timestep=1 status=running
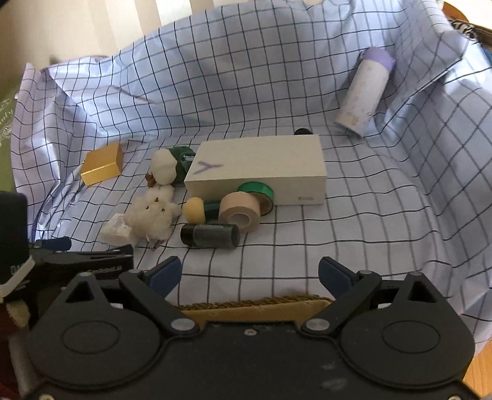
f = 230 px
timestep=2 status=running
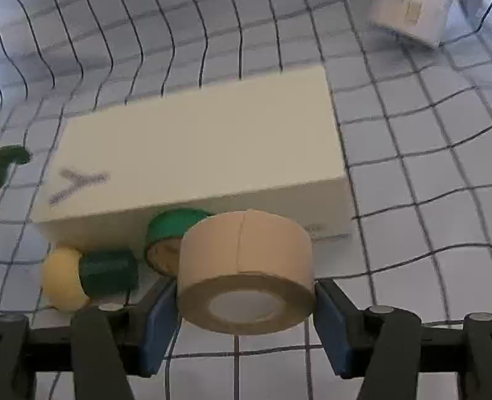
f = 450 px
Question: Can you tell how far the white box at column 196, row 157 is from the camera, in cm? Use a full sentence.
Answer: The z-distance from the camera to the white box at column 196, row 157 is 23cm.

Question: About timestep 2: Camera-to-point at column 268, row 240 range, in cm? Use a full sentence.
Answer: By my estimate, the point at column 268, row 240 is 12cm from the camera.

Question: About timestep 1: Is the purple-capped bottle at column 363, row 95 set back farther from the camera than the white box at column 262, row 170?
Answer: Yes.

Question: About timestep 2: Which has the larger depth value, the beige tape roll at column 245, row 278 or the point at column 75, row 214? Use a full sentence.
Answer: When the beige tape roll at column 245, row 278 and the point at column 75, row 214 are compared by camera distance, the farther is the point at column 75, row 214.

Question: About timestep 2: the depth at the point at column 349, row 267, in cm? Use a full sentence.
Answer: The depth at the point at column 349, row 267 is 23cm.

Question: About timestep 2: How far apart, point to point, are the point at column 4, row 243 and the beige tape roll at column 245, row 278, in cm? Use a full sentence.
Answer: The distance from the point at column 4, row 243 to the beige tape roll at column 245, row 278 is 25cm.

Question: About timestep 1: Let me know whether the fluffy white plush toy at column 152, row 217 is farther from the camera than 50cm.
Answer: No.

